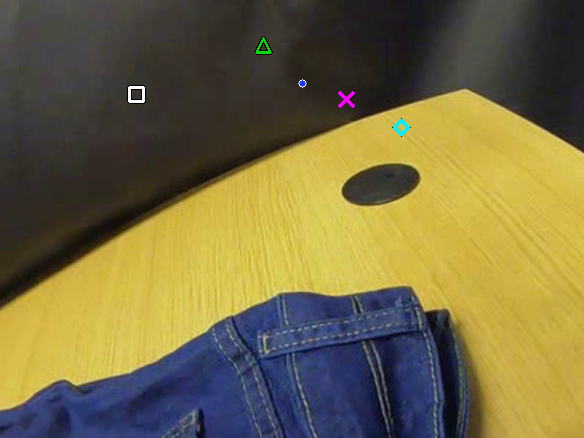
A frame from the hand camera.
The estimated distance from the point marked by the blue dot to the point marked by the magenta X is 0.05 metres.
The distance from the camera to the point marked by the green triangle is 0.40 metres.
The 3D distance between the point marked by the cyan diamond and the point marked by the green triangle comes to 0.15 metres.
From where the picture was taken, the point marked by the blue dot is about 0.43 metres away.
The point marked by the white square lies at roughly 0.39 metres from the camera.
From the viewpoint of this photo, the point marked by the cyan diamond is 0.40 metres away.
